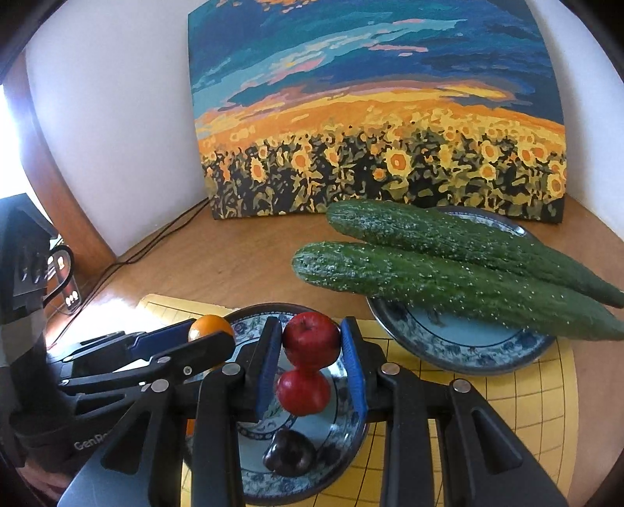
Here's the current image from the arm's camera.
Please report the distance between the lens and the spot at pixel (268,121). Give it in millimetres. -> Somewhere near 250mm.
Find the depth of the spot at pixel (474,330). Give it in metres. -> Somewhere near 0.130m.
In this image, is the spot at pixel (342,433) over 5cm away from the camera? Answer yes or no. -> yes
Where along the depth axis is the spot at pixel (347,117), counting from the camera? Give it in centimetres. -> It's about 21.9cm away.
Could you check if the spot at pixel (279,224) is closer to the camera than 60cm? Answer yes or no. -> yes
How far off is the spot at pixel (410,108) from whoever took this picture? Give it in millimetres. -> 191mm.
